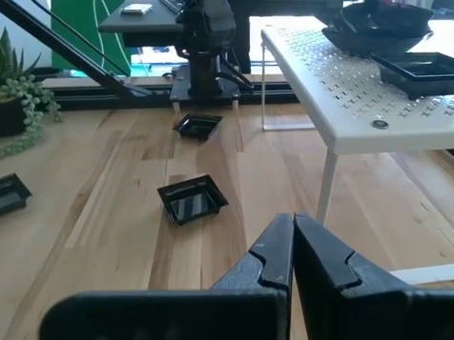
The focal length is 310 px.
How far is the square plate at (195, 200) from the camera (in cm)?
33.7
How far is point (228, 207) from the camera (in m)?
0.348
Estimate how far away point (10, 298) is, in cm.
24.9
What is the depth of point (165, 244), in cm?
30.2
